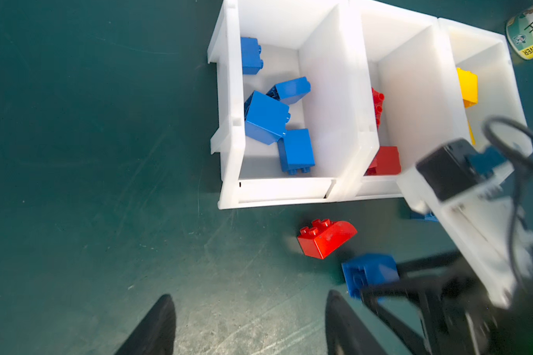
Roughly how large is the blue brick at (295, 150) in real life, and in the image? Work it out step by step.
Actual span ≈ 3.8 cm
Edge pixels: (292, 130), (298, 169)
Span in pixels = √((298 - 292)² + (169 - 130)²) = 39 px
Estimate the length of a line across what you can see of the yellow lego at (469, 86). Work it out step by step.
Actual span ≈ 4.2 cm
Edge pixels: (466, 71), (473, 105)
Span in pixels = √((473 - 466)² + (105 - 71)²) = 35 px
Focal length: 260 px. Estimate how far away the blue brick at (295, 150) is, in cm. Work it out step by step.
Depth = focal length × actual span / span in pixels = 260 × 3.8 / 39 = 25.3 cm
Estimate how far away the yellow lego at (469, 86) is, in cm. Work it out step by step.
Depth = focal length × actual span / span in pixels = 260 × 4.2 / 35 = 31.2 cm
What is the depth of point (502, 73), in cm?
32.5
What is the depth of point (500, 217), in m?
0.166
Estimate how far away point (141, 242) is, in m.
0.221
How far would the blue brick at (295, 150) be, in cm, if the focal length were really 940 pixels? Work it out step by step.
Depth = focal length × actual span / span in pixels = 940 × 3.8 / 39 = 91.6 cm
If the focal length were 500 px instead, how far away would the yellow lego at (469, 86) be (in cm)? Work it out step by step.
Depth = focal length × actual span / span in pixels = 500 × 4.2 / 35 = 60.0 cm
